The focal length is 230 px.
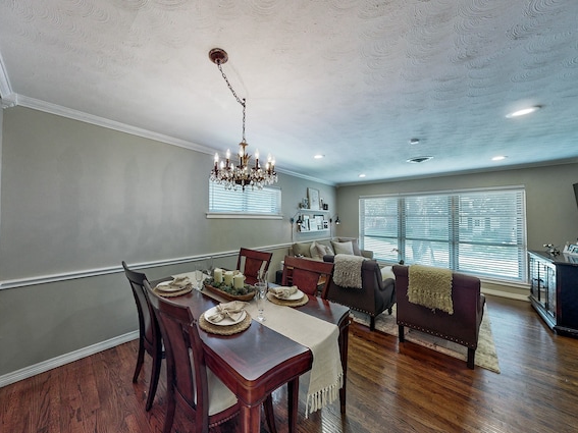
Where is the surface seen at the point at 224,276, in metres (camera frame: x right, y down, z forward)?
(-0.57, 0.54, 2.06)

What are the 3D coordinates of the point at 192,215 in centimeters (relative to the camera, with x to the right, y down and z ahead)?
(-136, -1, 324)

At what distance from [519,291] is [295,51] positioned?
5.53m

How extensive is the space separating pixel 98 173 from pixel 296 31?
2441 millimetres

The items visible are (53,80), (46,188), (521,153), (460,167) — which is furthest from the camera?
(460,167)

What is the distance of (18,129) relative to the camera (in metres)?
2.05

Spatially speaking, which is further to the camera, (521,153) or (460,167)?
(460,167)

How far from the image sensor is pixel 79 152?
2.34 m

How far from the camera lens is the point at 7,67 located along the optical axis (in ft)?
5.38

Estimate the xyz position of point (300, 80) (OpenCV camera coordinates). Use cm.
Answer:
(9, -102, 172)

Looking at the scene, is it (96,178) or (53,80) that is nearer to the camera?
(53,80)

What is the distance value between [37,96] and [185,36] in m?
1.75

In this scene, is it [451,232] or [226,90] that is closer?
[226,90]

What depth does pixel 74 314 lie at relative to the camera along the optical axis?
2.32 m

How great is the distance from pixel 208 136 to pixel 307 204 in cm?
291

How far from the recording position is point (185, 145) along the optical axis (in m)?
3.14

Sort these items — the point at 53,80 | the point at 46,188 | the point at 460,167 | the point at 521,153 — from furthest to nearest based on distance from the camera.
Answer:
the point at 460,167 > the point at 521,153 > the point at 46,188 > the point at 53,80

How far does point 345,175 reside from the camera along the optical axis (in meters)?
5.29

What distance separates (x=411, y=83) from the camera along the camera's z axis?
1.72 meters

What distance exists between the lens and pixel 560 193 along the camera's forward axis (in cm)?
385

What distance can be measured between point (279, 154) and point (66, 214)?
263cm

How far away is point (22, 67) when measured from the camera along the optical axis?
1642 mm

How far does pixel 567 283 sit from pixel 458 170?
8.59ft
